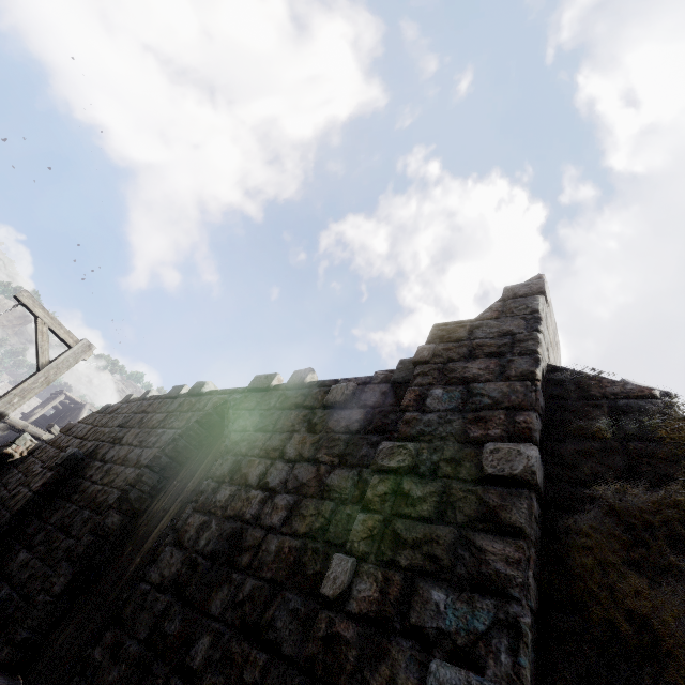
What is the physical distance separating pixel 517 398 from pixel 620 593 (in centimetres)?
143

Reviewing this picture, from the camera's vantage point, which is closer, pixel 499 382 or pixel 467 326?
pixel 499 382

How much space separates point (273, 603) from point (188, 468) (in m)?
3.60

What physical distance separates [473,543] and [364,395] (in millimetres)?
2465

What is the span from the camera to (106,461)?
274 inches

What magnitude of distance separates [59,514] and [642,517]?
8339 millimetres

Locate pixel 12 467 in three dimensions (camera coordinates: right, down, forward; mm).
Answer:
(-9407, 3552, 9758)

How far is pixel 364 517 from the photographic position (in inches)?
111

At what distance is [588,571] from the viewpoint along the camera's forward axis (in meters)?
2.10

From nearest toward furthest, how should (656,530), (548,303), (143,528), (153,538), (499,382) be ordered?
(656,530), (499,382), (548,303), (153,538), (143,528)

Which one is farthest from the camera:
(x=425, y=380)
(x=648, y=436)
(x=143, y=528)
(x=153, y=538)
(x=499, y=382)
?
(x=143, y=528)

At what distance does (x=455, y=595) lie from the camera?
6.89 feet

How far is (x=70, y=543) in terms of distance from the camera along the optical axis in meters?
5.39

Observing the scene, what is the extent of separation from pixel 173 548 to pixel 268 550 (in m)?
1.50

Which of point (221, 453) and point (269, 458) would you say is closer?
point (269, 458)

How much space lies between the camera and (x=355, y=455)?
3840 mm

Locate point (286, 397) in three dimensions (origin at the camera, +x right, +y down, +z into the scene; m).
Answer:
(-0.90, 0.88, 5.46)

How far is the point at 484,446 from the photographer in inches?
108

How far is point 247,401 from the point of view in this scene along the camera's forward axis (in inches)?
234

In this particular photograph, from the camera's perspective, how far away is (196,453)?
20.2 ft

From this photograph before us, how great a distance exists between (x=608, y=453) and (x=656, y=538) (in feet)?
2.16

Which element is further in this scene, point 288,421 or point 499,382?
point 288,421

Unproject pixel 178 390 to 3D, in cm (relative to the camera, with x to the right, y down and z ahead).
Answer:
(-373, 108, 777)
